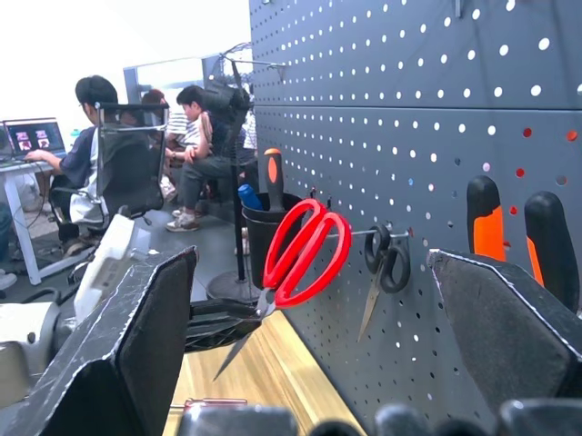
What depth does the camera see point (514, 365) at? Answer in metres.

0.071 m

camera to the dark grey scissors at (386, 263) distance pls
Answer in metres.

0.324 m

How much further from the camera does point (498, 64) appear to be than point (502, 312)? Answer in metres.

0.146 m

